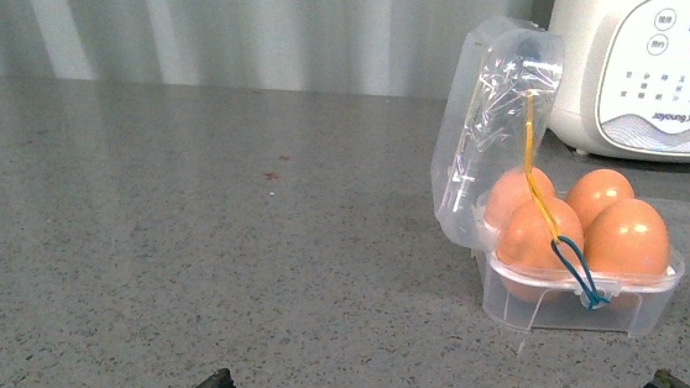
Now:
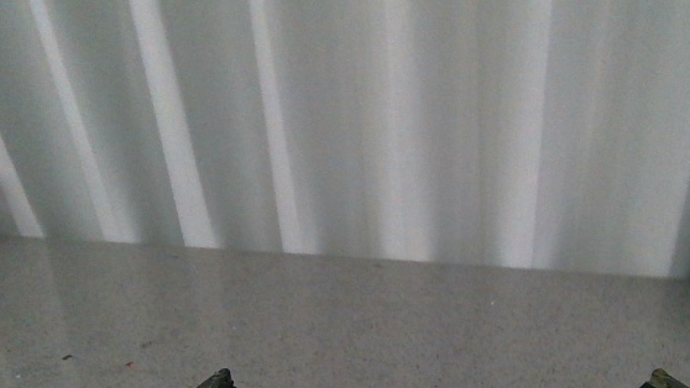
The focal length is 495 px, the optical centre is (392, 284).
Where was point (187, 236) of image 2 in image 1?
[58, 67]
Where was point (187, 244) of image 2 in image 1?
[58, 75]
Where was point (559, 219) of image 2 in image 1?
[411, 48]
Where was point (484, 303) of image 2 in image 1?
[348, 116]
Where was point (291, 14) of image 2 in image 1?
out of view
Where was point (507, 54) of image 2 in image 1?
out of view
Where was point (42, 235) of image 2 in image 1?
out of view
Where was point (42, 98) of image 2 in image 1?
out of view
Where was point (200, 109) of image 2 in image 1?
out of view
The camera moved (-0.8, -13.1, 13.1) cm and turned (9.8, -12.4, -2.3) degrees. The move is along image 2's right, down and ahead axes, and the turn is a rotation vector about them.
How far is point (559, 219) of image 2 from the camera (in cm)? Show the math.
In image 1: (411, 48)
Lens distortion: small
With the camera's turn undone = (411, 48) rotated by (-9.8, 12.4, 2.3) degrees = (524, 142)
Disparity in y = 142 − 219 = -77 px
Pixels from centre = 142 − 284 = -142 px
Depth = (focal length × move down − pixels from centre × move ahead) ÷ disparity = (495 × (-13.1) − (-142) × 13.1) ÷ (-77) = (-6484.5 − (-1860.2)) ÷ (-77) = -4624.3 ÷ (-77) = 60.1 cm
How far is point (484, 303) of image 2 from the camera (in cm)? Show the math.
In image 1: (348, 116)
Lens distortion: small
With the camera's turn undone = (348, 116) rotated by (-9.8, 12.4, 2.3) degrees = (460, 206)
Disparity in y = 206 − 303 = -97 px
Pixels from centre = 206 − 284 = -78 px
Depth = (focal length × move down − pixels from centre × move ahead) ÷ disparity = (495 × (-13.1) − (-78) × 13.1) ÷ (-97) = (-6484.5 − (-1021.8)) ÷ (-97) = -5462.7 ÷ (-97) = 56.3 cm
